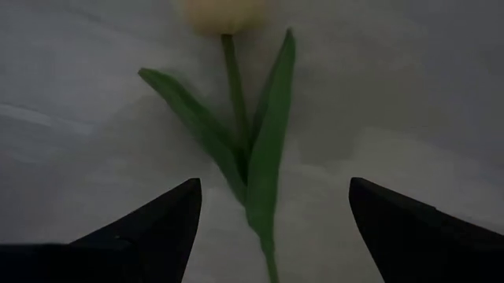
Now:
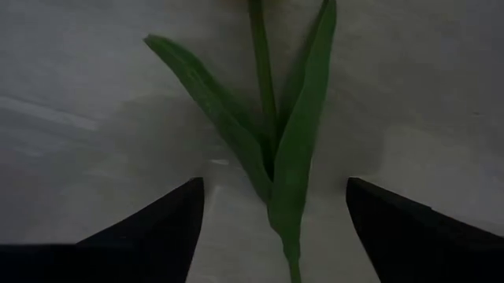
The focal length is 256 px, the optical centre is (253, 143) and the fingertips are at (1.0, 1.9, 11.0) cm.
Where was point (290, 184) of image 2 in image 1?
[262, 188]
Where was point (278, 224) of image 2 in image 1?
[254, 223]
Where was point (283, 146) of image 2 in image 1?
[254, 158]
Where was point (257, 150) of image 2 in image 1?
[232, 161]
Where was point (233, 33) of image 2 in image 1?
[211, 62]
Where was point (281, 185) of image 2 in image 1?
[254, 189]
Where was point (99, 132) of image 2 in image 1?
[93, 139]
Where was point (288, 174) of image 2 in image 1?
[259, 180]
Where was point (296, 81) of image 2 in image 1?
[264, 102]
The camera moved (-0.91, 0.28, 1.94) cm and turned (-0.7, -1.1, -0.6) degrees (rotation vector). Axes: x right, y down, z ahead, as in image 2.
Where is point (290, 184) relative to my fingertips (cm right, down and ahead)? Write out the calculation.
Match in image 1: (262, 188)
Lens distortion: small
Corrected for the turn = (262, 188) rotated by (0.7, 1.1, 0.6) degrees = (266, 185)
Disparity in x = 266 - 290 = -24 px
Pixels from centre = 266 - 253 = 13 px
Depth = (focal length × move right - pixels from centre × move ahead) / disparity = (256 × (-0.91) - 13 × 1.94) / (-24) = (-232.96 - 25.22) / (-24) = -258.18 / (-24) = 10.8 cm
Right of the camera = (x - centre x) × depth / focal length = (290 - 253) × 10.8 / 256 = 1.6 cm
Down from the camera = (y - centre y) × depth / focal length = (184 - 143) × 10.8 / 256 = 1.7 cm
Offset = (right, down, depth) - fingertips = (1.6, 1.7, 10.8) - (1.0, 1.9, 11.0) = (0.6, -0.2, -0.2) cm
If I closed now, would that point be between the fingertips? yes
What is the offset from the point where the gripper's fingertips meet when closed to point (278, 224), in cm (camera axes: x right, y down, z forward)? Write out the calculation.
Match in image 1: (254, 223)
Lens distortion: small
Corrected for the turn = (254, 223) rotated by (0.7, 1.1, 0.6) degrees = (258, 220)
Disparity in x = 258 - 278 = -20 px
Pixels from centre = 258 - 253 = 5 px
Depth = (focal length × move right - pixels from centre × move ahead) / disparity = (256 × (-0.91) - 5 × 1.94) / (-20) = (-232.96 - 9.7) / (-20) = -242.66 / (-20) = 12.1 cm
Right of the camera = (x - centre x) × depth / focal length = (278 - 253) × 12.1 / 256 = 1.2 cm
Down from the camera = (y - centre y) × depth / focal length = (224 - 143) × 12.1 / 256 = 3.8 cm
Offset = (right, down, depth) - fingertips = (1.2, 3.8, 12.1) - (1.0, 1.9, 11.0) = (0.2, 1.9, 1.1) cm
If I closed now, would that point be between the fingertips? no
